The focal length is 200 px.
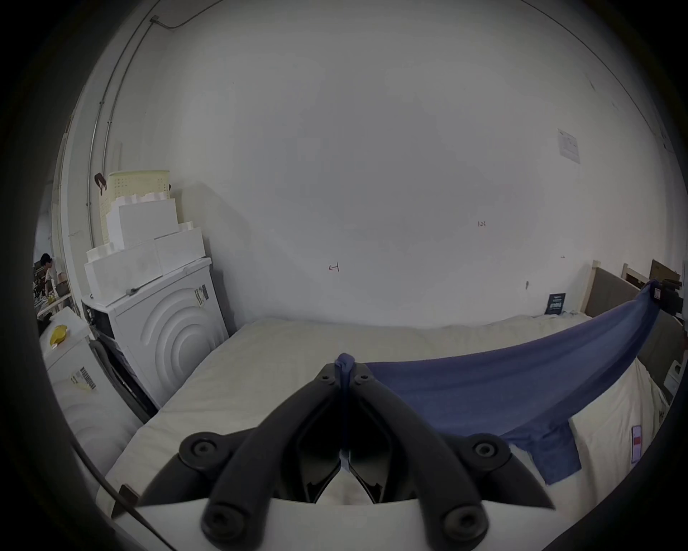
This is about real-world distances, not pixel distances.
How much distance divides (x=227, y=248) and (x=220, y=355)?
537mm

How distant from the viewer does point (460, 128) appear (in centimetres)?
59.9

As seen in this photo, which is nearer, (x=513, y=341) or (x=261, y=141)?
(x=513, y=341)

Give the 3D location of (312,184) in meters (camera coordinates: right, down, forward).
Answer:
(-0.130, -0.377, 0.772)

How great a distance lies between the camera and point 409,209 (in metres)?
0.753

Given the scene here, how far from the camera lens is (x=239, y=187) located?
81.5 centimetres

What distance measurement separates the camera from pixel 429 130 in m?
0.626

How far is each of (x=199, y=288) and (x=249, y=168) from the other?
23.28 inches

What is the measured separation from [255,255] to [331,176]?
1.661 feet

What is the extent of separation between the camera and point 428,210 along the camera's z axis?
742 millimetres

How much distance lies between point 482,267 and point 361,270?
0.552m

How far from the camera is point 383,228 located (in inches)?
31.23

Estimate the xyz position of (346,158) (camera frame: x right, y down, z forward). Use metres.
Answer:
(0.007, -0.465, 0.718)

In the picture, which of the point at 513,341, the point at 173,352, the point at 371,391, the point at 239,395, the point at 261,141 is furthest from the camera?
the point at 261,141

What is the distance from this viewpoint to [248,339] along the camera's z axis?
30.87 inches

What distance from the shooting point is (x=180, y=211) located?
0.899 metres

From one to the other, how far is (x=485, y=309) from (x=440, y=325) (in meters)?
0.246

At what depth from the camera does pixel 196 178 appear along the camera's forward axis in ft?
2.703

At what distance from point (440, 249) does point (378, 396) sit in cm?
82.4

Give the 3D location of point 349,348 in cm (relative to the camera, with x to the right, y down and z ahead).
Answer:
(2.1, 27.8, 75.0)

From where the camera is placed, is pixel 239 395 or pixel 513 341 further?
pixel 513 341

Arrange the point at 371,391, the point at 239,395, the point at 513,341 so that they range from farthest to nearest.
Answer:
the point at 513,341
the point at 239,395
the point at 371,391

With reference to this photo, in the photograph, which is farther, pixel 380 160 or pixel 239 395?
pixel 380 160
